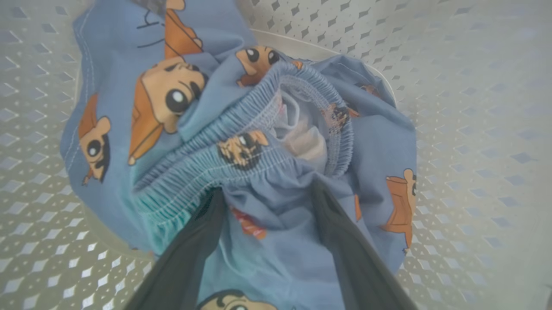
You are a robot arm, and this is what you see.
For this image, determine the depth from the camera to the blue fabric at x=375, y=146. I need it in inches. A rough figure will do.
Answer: 5 in
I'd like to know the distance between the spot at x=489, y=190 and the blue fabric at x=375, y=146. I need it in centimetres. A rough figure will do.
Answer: 6 cm
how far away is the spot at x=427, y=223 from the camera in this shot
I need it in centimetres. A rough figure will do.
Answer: 14 cm
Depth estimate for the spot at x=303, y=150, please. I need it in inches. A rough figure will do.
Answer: 4 in
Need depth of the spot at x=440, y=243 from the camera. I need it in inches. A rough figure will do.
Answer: 5 in
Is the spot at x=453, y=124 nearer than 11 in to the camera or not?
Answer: yes
